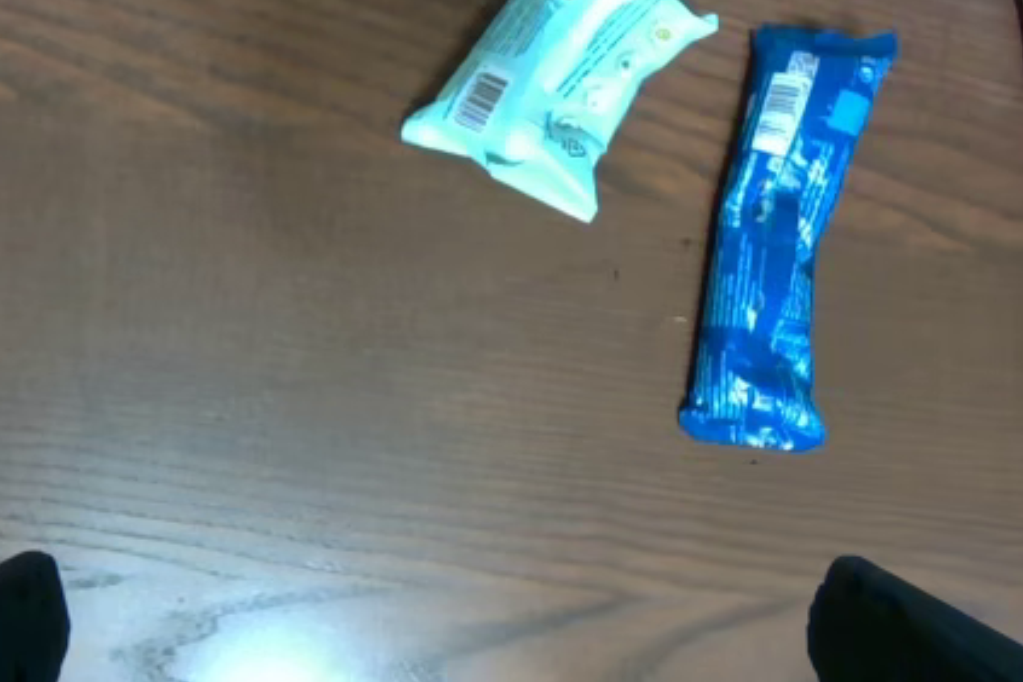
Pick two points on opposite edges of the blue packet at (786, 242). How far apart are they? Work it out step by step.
True size ≈ 18.9 cm
Edges: (748, 447), (826, 33)
Size in pixels = √((826 − 748)² + (447 − 33)²) = 421 px
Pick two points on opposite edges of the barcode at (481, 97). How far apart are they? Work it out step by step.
True size ≈ 2.4 cm
Edges: (467, 127), (494, 73)
Size in pixels = √((494 − 467)² + (127 − 73)²) = 60 px
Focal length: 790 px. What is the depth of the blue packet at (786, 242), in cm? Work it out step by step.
Distance = focal length × true size / size in pixels = 790 × 18.9 / 421 = 35.5 cm
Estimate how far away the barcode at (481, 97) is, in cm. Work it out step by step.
Distance = focal length × true size / size in pixels = 790 × 2.4 / 60 = 31.6 cm
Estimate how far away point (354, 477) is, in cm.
32.9
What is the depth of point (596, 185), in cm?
35.3
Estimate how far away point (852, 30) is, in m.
0.381
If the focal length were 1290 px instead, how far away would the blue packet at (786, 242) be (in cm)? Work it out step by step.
Distance = focal length × true size / size in pixels = 1290 × 18.9 / 421 = 57.9 cm
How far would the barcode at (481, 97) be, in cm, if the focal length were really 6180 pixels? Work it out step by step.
Distance = focal length × true size / size in pixels = 6180 × 2.4 / 60 = 247.2 cm
